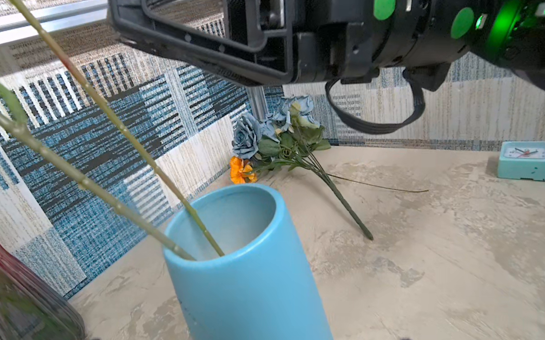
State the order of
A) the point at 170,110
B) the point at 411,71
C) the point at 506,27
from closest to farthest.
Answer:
1. the point at 506,27
2. the point at 411,71
3. the point at 170,110

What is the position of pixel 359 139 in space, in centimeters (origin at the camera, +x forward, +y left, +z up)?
(75.3, -20.3, 6.8)

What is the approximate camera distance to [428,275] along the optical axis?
367mm

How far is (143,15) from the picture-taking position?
13.0 cm

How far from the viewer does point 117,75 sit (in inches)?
22.14

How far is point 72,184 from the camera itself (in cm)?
50.9

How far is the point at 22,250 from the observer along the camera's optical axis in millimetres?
451

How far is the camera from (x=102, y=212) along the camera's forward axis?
0.55m

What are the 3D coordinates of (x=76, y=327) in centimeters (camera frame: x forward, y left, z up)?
(37.6, 26.3, -19.8)

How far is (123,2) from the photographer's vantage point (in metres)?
0.12

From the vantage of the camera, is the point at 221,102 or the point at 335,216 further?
the point at 221,102

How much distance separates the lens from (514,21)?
0.17 meters

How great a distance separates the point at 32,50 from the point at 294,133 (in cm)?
47.1

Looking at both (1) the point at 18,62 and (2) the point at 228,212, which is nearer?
(2) the point at 228,212

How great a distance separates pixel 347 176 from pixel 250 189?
1.464ft

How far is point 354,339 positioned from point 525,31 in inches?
10.94

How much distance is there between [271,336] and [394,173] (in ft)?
1.58

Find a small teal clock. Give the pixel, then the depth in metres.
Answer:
(527,160), 0.469 metres
